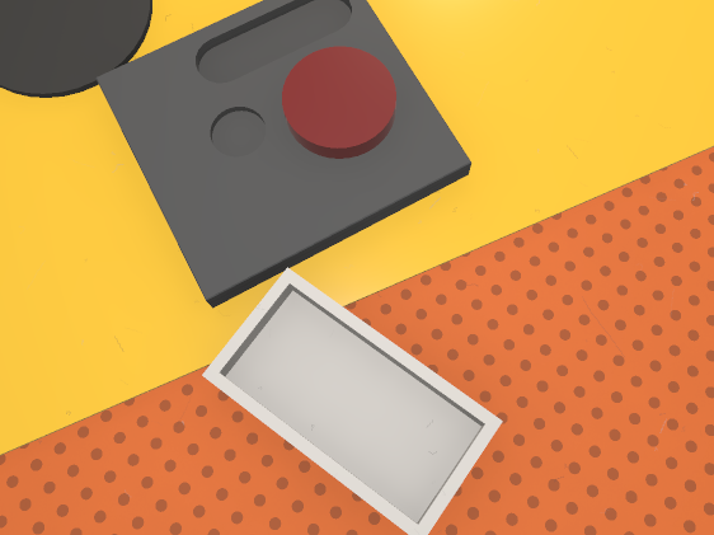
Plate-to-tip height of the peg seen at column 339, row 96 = 1.1 cm
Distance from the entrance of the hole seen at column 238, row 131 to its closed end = 0.4 cm
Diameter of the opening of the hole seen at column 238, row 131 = 2.6 cm
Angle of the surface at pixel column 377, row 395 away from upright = 90°
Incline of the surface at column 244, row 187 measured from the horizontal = 0°
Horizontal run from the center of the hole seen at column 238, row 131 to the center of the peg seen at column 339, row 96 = 4.9 cm
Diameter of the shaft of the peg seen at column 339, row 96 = 5.2 cm
